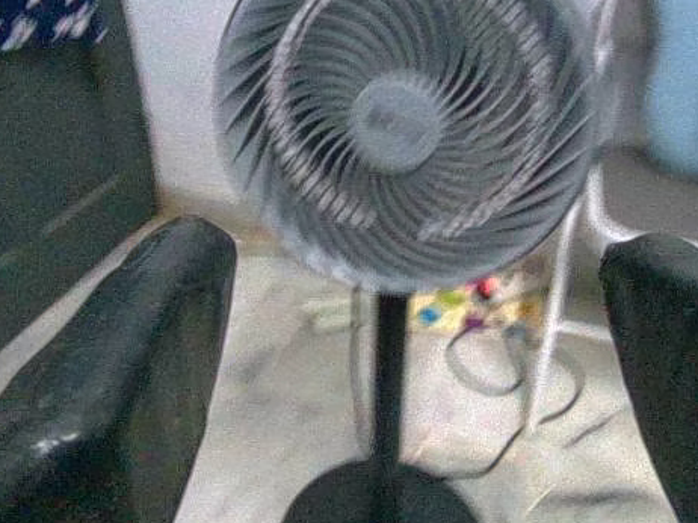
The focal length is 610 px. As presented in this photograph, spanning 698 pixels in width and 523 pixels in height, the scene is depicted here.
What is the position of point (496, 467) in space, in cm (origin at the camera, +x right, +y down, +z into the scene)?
(22.7, 31.7, 96.3)

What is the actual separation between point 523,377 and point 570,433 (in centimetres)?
13.2

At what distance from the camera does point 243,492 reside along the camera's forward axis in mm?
945

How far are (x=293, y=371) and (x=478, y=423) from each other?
1.104 feet

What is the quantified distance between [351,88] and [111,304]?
0.357m

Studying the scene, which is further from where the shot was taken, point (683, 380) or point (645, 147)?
point (645, 147)

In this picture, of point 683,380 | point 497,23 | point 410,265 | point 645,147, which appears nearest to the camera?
point 683,380

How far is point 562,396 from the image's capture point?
1067 millimetres

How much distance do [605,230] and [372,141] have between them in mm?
515

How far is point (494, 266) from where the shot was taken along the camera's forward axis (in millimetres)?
426

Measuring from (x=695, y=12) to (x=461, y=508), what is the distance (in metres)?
0.788

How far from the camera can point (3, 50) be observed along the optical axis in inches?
40.13

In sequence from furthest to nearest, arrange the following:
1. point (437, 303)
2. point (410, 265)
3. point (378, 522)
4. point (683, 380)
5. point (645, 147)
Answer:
point (437, 303)
point (645, 147)
point (378, 522)
point (410, 265)
point (683, 380)

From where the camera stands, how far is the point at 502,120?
39.3 cm

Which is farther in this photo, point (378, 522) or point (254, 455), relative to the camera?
point (254, 455)

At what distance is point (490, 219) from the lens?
1.373ft

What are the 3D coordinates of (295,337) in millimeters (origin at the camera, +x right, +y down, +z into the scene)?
(-103, 146, 1199)

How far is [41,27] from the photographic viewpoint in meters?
1.047

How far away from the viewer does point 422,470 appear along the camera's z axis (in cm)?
93.5

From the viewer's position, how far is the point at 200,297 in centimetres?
8.2

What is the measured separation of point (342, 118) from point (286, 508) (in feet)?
2.249

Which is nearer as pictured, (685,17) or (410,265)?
(410,265)

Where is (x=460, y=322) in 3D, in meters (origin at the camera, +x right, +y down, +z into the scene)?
(0.218, 0.120, 1.216)
